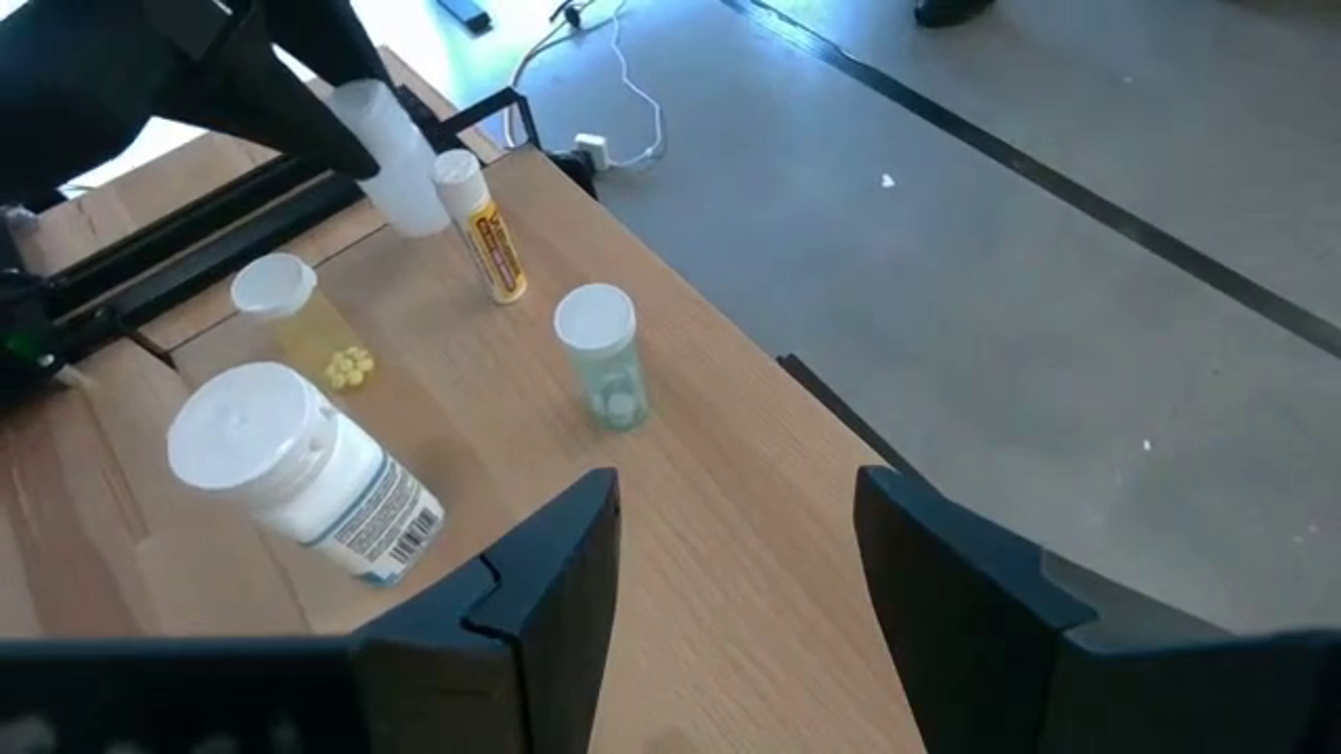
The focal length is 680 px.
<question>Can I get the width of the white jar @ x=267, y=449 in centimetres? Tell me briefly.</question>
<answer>I'd say 3.7 centimetres.</answer>
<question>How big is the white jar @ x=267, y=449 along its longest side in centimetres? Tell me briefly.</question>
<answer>Roughly 9.1 centimetres at its longest.</answer>
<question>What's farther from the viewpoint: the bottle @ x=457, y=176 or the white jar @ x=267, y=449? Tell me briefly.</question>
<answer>That would be the bottle.</answer>
